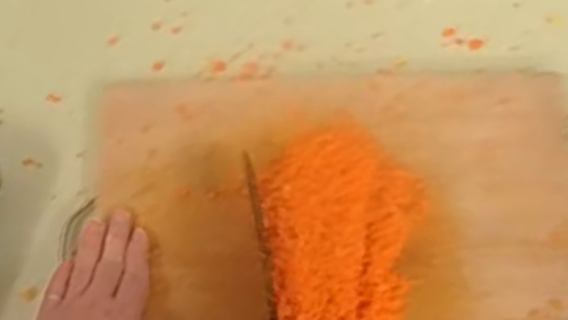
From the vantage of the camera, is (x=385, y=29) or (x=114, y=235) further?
(x=385, y=29)

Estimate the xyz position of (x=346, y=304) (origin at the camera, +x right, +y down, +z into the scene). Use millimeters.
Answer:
(45, 105, 599)

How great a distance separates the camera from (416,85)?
0.663m

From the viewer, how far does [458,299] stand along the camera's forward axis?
0.617 m

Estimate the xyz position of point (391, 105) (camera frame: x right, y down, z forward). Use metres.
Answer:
(0.084, -0.043, 0.655)

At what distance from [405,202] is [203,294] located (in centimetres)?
16.7

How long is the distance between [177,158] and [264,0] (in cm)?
16.2

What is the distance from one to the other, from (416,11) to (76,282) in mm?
357

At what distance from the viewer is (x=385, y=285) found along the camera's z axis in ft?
1.982

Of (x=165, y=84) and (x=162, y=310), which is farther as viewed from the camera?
(x=165, y=84)

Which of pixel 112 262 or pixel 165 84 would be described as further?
pixel 165 84

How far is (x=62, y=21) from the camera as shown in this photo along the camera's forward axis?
0.681 m

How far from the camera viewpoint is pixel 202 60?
2.222 feet

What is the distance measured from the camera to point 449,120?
652 mm

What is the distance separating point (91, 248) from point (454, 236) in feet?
0.888

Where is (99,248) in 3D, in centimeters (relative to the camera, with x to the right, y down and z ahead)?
(-13.6, 6.5, 59.4)

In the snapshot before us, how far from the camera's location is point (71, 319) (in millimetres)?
545

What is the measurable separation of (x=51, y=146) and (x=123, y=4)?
0.450 feet

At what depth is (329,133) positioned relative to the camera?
64.3 cm

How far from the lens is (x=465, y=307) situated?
0.615 metres

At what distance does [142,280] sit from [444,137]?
0.256m
